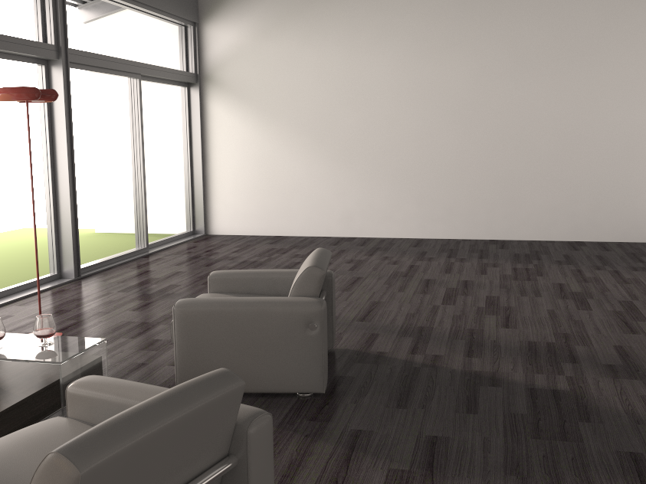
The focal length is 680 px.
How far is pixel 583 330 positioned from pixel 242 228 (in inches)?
237

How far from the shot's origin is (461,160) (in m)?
9.09

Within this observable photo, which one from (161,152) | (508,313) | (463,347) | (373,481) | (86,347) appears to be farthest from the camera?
(161,152)

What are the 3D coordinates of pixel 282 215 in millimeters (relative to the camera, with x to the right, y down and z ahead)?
(-586, -385, 9834)

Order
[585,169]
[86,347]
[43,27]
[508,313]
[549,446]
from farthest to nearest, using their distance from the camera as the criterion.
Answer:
[585,169] > [43,27] > [508,313] > [86,347] > [549,446]

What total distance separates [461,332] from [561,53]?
5.21m

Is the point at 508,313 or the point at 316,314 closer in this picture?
the point at 316,314

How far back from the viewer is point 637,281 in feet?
21.1

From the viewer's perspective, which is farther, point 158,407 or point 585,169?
point 585,169

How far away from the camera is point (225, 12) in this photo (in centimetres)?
958

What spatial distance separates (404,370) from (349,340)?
2.31 feet

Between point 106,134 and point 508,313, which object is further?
point 106,134

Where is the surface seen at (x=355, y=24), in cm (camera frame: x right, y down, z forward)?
(45, -297, 915)

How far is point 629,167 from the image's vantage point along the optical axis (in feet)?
28.1

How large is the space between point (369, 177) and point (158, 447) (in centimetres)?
782

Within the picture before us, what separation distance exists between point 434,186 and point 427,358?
5.16 metres

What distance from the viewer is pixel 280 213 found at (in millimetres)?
9839

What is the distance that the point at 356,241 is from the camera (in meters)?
9.22

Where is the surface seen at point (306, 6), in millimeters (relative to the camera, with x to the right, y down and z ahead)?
(-235, -3270, 9282)

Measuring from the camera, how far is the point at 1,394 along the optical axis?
3.24m

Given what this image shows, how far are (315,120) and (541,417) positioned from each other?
6.70 metres

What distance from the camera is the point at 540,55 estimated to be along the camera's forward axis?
28.3 ft

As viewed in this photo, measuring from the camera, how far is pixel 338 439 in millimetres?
3256
